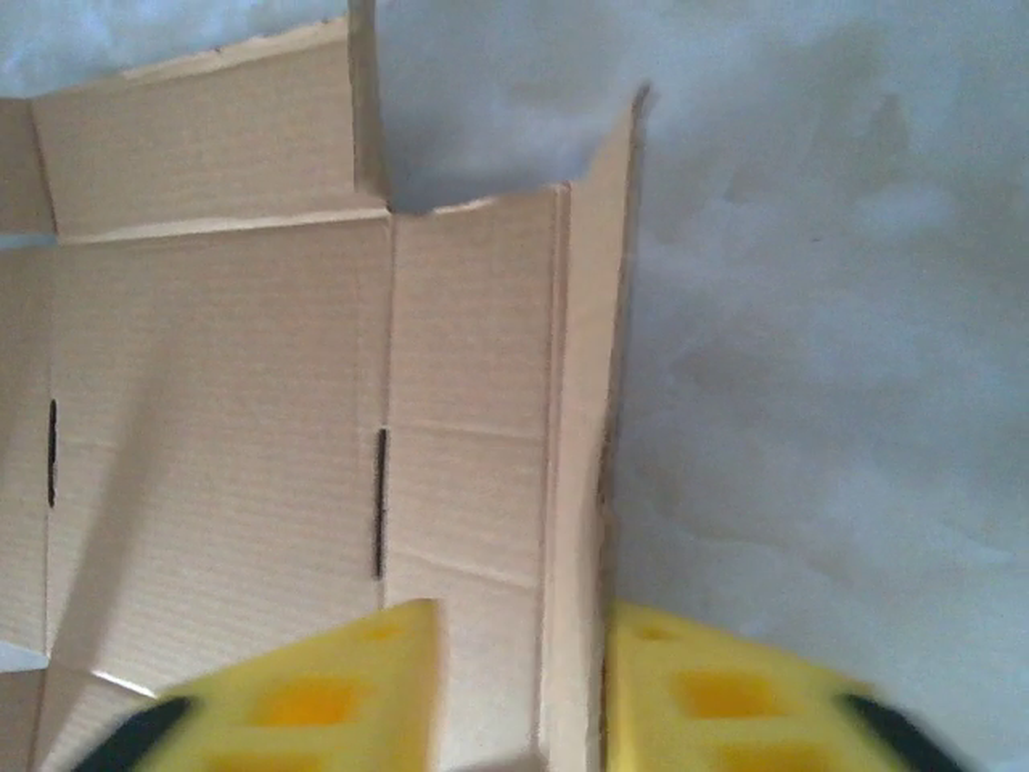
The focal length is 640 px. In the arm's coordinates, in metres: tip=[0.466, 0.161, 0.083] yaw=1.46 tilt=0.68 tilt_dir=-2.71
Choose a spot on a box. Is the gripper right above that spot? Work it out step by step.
Box: at (298, 406)
Where the gripper would land: (621, 565)
Offset right in the picture ≈ -0.085 m
Offset up in the picture ≈ 0.041 m
Picture right, in the arm's axes = (cos(yaw), sin(yaw)) = (cos(1.46), sin(1.46)) = (0.111, 0.994)
Picture up, in the arm's axes = (-sin(yaw), cos(yaw)) = (-0.994, 0.111)
Move = offset right × picture right + offset up × picture up = -0.085 × (0.111, 0.994) + 0.041 × (-0.994, 0.111) = (-0.050, -0.080) m
Target = tip + move = (0.466, 0.161) + (-0.050, -0.080) = (0.416, 0.081) m
Length of the move = √((-0.050)² + (-0.080)²) = 0.094 m
Lined up (within 0.02 m)? 0.094 ≥ 0.02, so no
